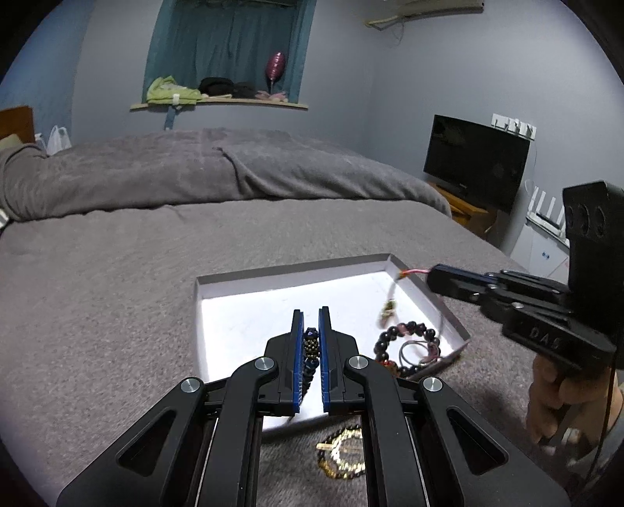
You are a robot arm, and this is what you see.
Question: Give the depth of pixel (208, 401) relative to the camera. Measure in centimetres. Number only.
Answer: 6.5

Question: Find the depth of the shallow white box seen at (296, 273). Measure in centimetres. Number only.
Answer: 31.9

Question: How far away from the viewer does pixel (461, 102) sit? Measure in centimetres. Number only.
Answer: 123.3

